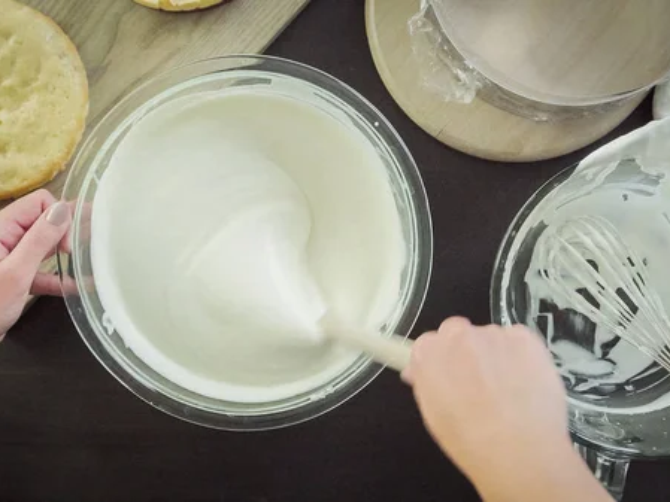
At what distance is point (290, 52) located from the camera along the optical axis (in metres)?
0.81

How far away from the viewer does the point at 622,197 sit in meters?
0.75

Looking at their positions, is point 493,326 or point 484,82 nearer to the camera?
point 493,326

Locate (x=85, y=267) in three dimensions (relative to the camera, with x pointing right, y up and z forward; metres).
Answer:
(-0.23, -0.02, 0.70)

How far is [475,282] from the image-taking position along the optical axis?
817mm

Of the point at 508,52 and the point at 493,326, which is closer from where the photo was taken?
the point at 493,326

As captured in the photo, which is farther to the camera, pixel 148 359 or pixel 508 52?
pixel 508 52

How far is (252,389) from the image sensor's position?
27.3 inches

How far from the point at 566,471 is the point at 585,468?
0.02 m

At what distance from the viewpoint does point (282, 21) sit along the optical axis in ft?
2.58

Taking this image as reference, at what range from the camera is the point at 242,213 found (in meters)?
0.68

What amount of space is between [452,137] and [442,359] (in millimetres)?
299

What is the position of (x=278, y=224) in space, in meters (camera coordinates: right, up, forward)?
(-0.05, 0.02, 0.69)

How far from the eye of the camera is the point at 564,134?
0.78 m

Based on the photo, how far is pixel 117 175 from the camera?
69cm

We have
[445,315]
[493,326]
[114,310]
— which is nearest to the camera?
[493,326]

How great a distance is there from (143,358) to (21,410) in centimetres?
24

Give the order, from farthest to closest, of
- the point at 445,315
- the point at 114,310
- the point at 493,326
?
the point at 445,315 > the point at 114,310 > the point at 493,326

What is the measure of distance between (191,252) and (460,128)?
12.1 inches

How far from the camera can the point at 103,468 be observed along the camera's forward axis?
0.84 m

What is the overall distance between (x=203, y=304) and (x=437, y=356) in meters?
0.23

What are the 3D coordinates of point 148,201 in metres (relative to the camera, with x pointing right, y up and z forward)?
(-0.17, 0.04, 0.68)

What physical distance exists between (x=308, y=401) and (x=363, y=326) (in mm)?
88
